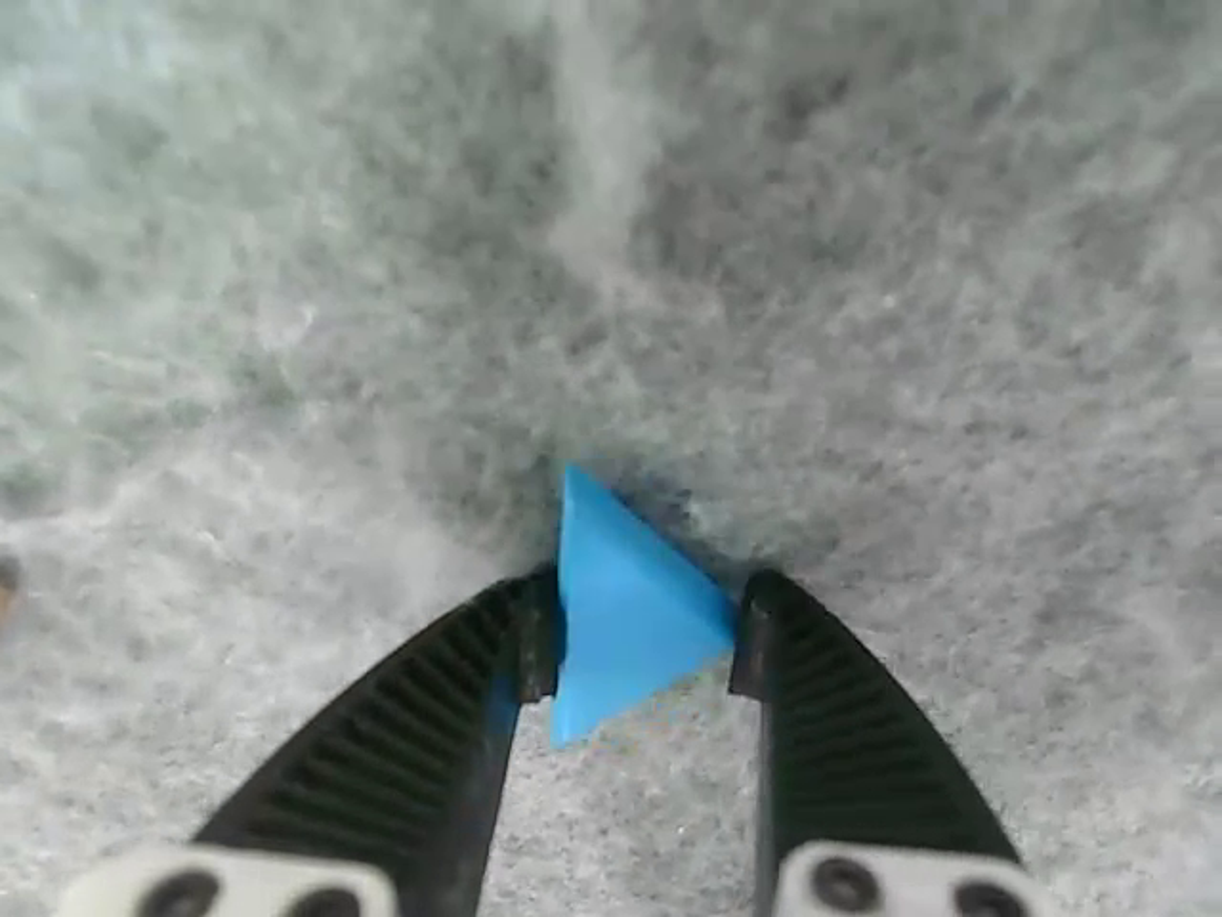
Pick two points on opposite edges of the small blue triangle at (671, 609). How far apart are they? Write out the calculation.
Real size ≈ 2.4 cm
Edge pixels: (559, 605), (733, 612)
Size in the image = sqrt((733 - 559)^2 + (612 - 605)^2) = 174 px
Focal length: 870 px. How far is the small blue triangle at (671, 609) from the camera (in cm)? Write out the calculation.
Depth = focal length * real size / size in the image = 870 * 2.4 / 174 = 12.0 cm
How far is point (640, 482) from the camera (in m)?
0.11
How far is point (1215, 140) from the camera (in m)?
0.08
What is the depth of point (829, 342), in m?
0.10
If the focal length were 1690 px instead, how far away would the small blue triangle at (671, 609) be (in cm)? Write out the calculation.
Depth = focal length * real size / size in the image = 1690 * 2.4 / 174 = 23.3 cm
